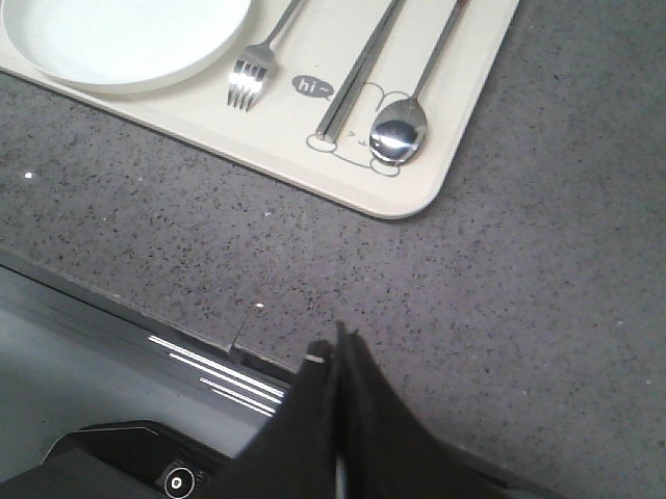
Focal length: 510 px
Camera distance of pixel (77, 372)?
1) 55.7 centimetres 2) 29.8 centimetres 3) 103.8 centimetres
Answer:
3)
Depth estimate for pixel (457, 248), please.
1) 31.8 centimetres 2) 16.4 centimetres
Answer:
1)
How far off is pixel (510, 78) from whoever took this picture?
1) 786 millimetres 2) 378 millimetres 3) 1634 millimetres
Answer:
2)
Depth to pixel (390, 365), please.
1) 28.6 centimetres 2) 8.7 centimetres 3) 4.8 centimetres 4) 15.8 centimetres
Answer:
1)
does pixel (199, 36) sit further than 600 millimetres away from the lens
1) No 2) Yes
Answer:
1)
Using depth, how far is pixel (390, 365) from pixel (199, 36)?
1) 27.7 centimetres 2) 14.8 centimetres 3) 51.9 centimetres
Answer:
1)
